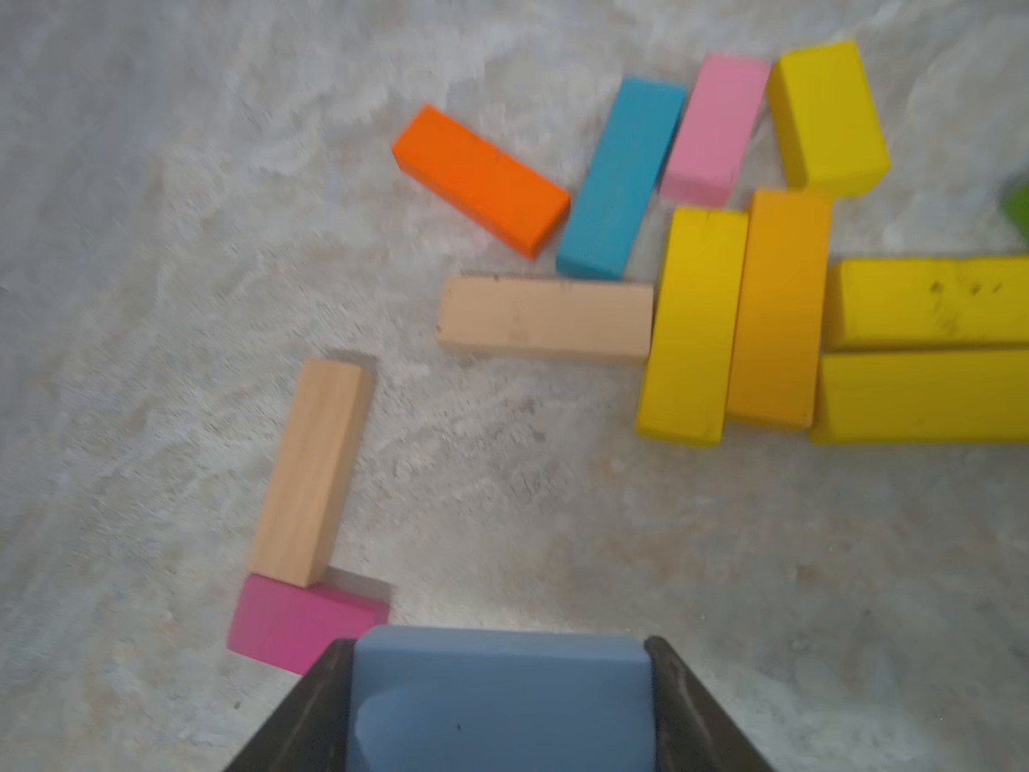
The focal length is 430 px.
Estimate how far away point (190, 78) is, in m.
0.278
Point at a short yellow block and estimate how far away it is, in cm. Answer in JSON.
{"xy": [682, 408], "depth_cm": 16.7}
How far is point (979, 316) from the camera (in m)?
0.159
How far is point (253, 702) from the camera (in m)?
0.186
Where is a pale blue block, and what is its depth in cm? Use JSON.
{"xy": [609, 207], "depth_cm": 19.4}
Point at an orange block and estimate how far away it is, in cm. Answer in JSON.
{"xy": [510, 199], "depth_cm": 20.1}
